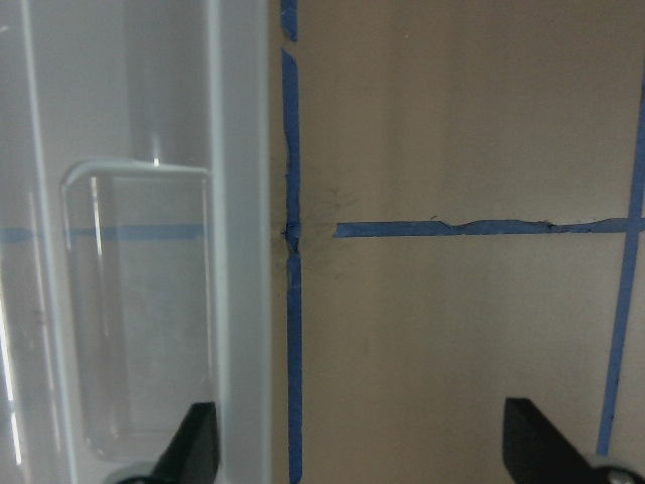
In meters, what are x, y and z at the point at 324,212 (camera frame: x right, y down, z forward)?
(-0.003, -0.018, 0.313)

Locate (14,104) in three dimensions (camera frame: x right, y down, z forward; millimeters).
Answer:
(-195, -84, 288)

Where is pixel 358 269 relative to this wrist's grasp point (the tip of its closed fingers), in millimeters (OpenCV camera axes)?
(10, -39, 163)

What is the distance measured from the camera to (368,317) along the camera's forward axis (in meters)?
0.329

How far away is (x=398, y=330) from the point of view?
0.333 meters

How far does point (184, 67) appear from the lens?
0.948 ft

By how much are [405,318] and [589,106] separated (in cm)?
18.8

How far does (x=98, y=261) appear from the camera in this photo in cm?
31.0

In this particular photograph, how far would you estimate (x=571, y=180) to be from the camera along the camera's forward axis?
12.55 inches

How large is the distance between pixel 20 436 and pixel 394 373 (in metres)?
0.272

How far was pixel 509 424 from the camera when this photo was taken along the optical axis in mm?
142

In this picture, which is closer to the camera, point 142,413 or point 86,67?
point 86,67

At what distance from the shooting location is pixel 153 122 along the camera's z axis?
0.967 feet

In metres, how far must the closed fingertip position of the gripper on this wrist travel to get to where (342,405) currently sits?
0.193

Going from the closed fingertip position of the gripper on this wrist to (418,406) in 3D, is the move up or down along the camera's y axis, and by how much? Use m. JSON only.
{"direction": "down", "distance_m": 0.065}

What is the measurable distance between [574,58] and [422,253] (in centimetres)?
16.0

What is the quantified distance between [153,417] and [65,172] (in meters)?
0.180

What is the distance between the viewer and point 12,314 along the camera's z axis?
0.314 metres

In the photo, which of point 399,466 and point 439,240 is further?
point 399,466

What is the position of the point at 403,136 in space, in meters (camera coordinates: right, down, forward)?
(0.049, -0.067, 0.306)

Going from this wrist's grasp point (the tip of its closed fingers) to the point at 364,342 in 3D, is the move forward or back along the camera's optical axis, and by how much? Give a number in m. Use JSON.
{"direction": "forward", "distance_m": 0.173}

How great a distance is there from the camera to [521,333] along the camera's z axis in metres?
0.339

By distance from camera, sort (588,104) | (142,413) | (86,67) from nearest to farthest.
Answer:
(86,67), (588,104), (142,413)

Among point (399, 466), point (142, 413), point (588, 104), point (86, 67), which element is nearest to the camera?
point (86, 67)

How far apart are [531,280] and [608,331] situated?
7.4 cm

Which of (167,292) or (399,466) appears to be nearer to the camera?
(167,292)

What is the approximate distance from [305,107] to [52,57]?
0.157 metres
